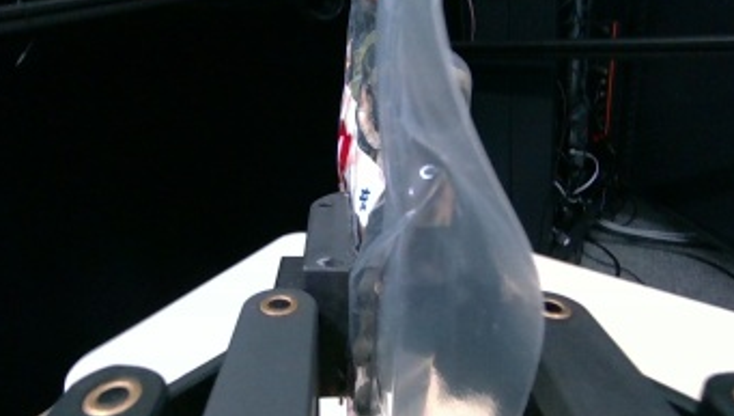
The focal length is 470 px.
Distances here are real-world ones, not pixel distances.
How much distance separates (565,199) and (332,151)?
793mm

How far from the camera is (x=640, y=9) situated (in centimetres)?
157.5

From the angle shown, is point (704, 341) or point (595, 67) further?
point (595, 67)

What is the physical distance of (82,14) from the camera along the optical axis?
790mm

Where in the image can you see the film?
[422,261]

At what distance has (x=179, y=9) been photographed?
0.968 meters

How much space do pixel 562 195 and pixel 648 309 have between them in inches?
46.94

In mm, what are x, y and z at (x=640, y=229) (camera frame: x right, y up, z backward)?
(975, -76, -1731)

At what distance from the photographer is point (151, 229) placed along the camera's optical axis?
1.018 metres

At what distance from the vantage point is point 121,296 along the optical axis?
3.268 ft

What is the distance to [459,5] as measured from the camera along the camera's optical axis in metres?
1.268

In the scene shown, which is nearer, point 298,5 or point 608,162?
point 298,5

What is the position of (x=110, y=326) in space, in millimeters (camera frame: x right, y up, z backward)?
(-560, -258, -991)

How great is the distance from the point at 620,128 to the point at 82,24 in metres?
1.694

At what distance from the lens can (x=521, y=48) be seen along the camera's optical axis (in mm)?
1120

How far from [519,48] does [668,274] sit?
953 millimetres

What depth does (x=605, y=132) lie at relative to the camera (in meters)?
1.739

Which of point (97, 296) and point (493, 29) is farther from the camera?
point (493, 29)
